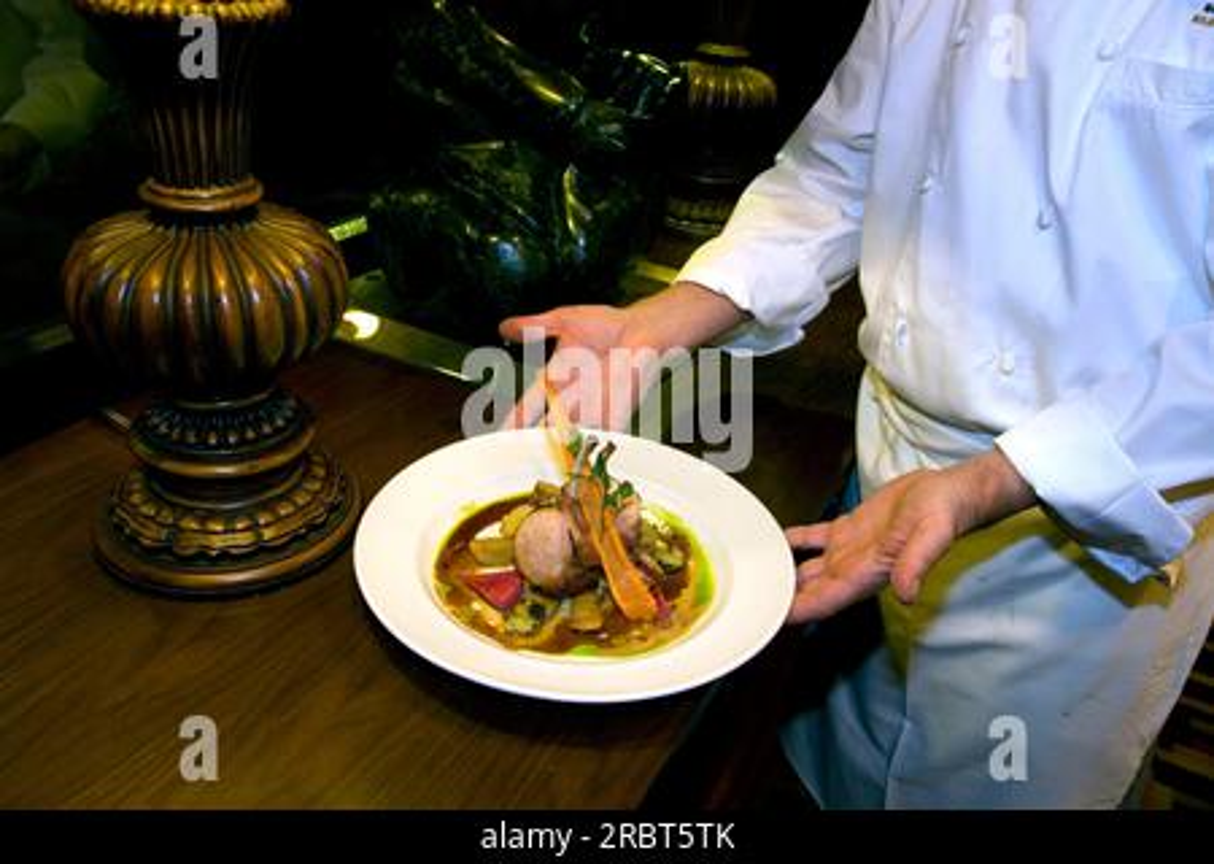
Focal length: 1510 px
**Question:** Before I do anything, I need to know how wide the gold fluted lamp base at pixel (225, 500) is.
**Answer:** around 17.3 cm

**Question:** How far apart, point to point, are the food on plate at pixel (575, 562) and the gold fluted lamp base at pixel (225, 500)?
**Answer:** around 24.2 cm

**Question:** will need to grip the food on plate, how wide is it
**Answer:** around 18.1 cm

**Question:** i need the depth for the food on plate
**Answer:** around 100.1 cm

